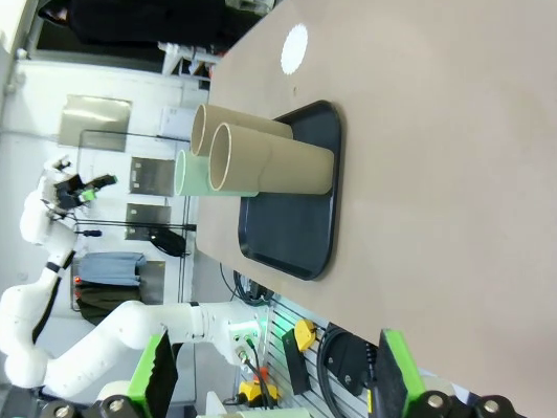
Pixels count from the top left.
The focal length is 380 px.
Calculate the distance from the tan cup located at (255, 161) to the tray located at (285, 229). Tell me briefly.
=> About 8.3 inches, straight-line.
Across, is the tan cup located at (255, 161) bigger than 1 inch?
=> Yes.
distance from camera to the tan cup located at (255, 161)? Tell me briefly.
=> 17.6 inches.
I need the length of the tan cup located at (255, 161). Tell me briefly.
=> It's 6.6 inches long.
